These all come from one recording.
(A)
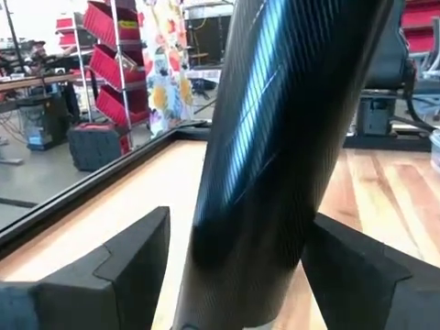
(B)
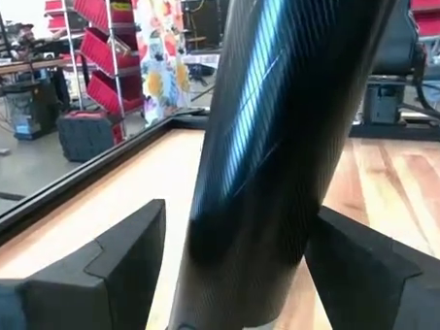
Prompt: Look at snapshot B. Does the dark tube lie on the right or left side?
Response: Right.

